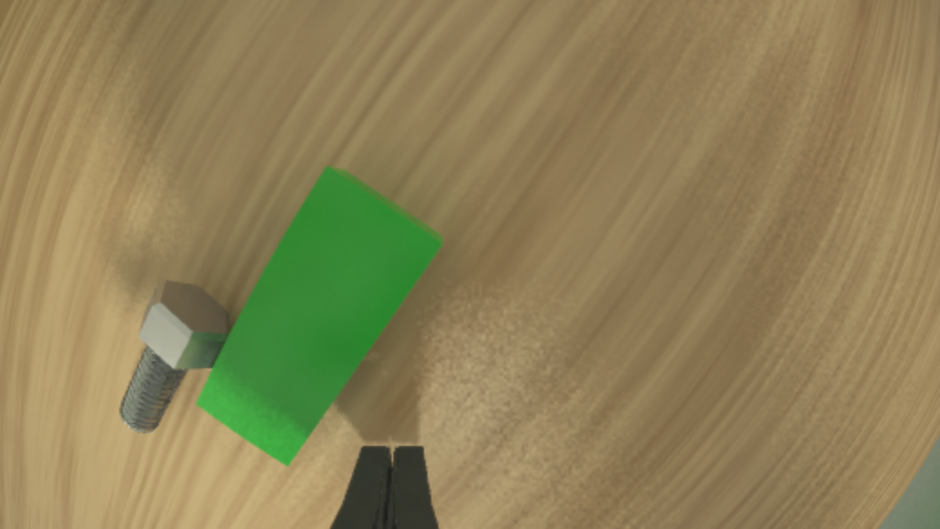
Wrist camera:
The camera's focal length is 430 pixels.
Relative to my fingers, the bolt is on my left.
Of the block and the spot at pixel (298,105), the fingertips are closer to the block.
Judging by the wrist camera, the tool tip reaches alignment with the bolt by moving up.
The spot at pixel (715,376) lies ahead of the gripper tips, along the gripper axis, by 1.1 centimetres.
